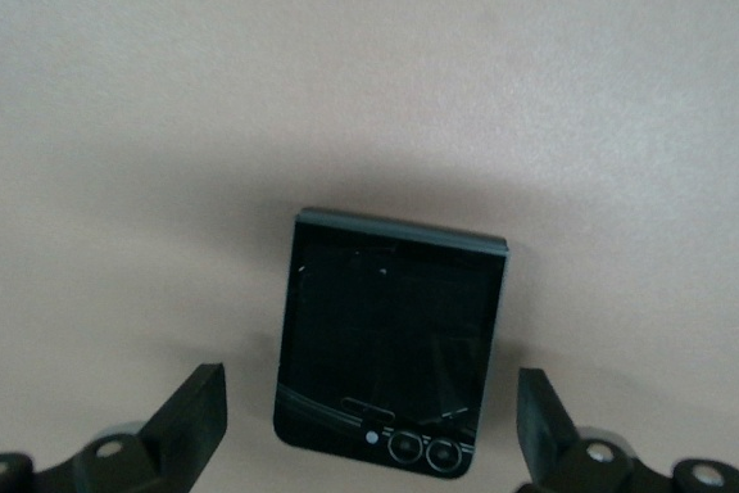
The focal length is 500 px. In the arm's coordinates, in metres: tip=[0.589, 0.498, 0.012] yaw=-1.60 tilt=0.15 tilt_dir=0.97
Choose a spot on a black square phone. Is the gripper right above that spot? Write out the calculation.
Black square phone: pixel (393, 301)
Spot straight below the gripper: (378, 373)
Gap right in the image ≈ 0.005 m
Gap up in the image ≈ 0.025 m
Image right, in the arm's axes = (cos(yaw), sin(yaw)) = (cos(-1.60), sin(-1.60)) = (-0.029, -1.000)
Image up, in the arm's axes = (-sin(yaw), cos(yaw)) = (1.000, -0.029)
Move = gap right · image right + gap up · image up = 0.005 · (-0.029, -1.000) + 0.025 · (1.000, -0.029) = (0.025, -0.006) m
Target = tip + move = (0.589, 0.498) + (0.025, -0.006) = (0.614, 0.492) m
Distance to move = √(0.025² + (-0.006)²) = 0.026 m
Lined up (within 0.02 m)? 0.026 ≥ 0.02, so no
